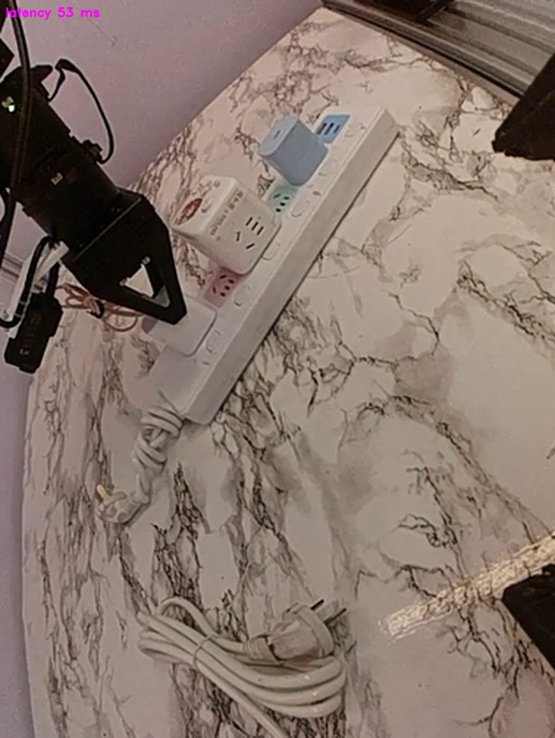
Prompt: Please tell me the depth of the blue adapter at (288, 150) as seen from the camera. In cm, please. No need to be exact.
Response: 37 cm

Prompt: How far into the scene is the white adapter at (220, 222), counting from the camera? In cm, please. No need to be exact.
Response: 36 cm

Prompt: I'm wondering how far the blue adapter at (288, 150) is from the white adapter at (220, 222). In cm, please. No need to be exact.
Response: 9 cm

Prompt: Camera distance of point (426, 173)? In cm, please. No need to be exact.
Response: 35 cm

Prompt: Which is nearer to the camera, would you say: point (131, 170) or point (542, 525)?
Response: Point (542, 525)

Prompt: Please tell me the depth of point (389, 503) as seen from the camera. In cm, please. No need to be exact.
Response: 27 cm

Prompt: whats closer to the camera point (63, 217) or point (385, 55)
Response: Point (63, 217)

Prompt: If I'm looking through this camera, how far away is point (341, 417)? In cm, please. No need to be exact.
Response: 32 cm

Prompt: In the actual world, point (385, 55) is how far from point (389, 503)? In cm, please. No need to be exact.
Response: 45 cm

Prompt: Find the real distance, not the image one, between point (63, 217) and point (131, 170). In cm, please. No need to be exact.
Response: 57 cm

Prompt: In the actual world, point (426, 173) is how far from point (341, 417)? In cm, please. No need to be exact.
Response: 20 cm

